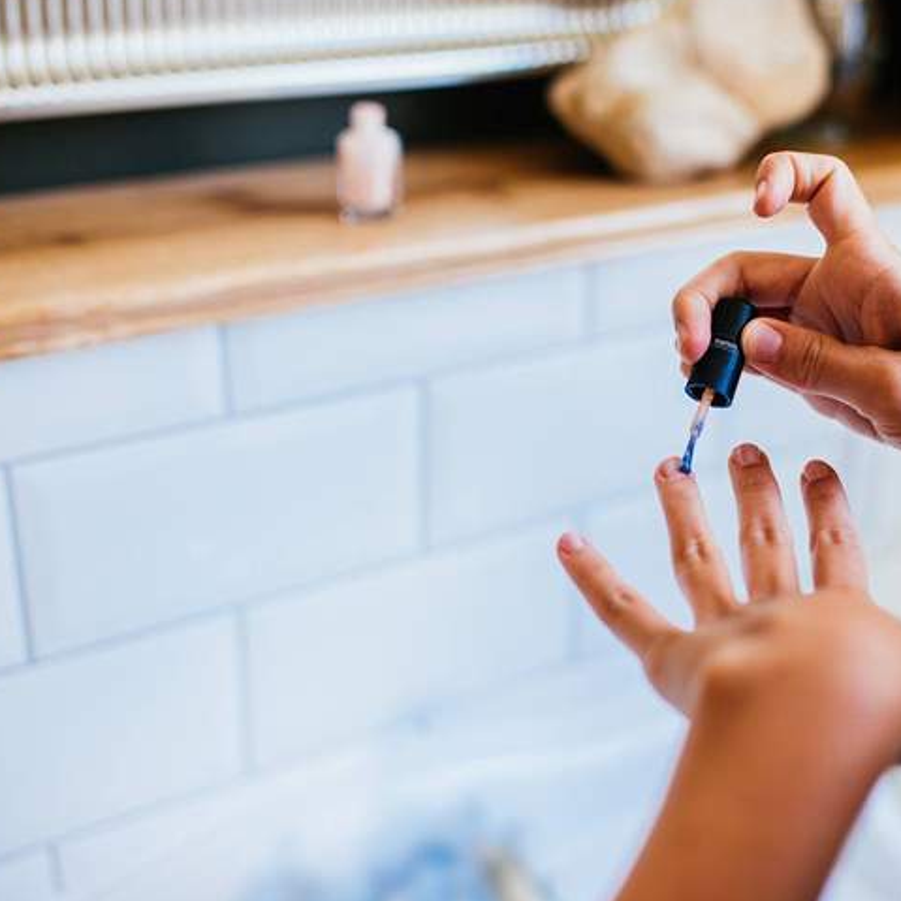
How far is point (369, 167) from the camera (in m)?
0.908
